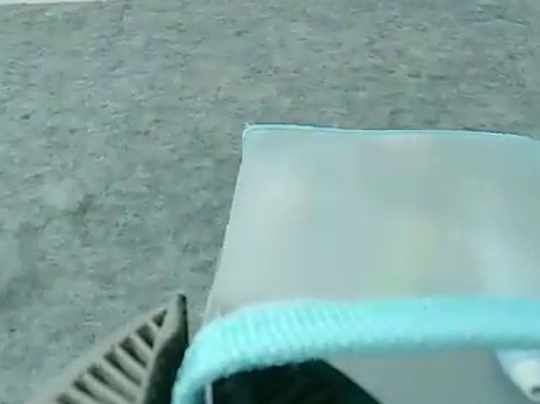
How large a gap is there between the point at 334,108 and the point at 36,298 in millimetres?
166

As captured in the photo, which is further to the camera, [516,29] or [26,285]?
[516,29]

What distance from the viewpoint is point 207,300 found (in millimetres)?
240

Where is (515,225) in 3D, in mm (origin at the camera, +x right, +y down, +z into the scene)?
(87, 8, 240)

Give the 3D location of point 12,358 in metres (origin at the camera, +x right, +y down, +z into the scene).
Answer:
(-0.092, 0.056, 0.240)

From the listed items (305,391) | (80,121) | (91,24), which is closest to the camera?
(305,391)

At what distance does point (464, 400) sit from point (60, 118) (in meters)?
0.247

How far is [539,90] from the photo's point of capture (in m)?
0.332

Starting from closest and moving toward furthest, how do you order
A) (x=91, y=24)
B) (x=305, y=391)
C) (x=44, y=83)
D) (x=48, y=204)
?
(x=305, y=391)
(x=48, y=204)
(x=44, y=83)
(x=91, y=24)

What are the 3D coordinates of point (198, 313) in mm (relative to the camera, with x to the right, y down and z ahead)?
(-25, 39, 236)

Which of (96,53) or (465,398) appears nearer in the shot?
(465,398)

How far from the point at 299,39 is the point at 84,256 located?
0.186m

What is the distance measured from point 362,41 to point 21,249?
215 millimetres

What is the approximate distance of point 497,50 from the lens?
14.20 inches

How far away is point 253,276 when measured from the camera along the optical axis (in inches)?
9.37

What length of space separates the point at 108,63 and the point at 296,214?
0.188m

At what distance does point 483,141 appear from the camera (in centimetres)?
28.0

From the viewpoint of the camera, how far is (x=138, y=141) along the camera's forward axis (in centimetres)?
33.0

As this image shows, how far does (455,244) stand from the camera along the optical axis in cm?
23.5

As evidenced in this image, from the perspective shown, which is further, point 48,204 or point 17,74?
point 17,74

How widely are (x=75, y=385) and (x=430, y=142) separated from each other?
8.19 inches

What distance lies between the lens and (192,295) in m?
0.248

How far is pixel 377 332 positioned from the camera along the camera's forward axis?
0.346 feet
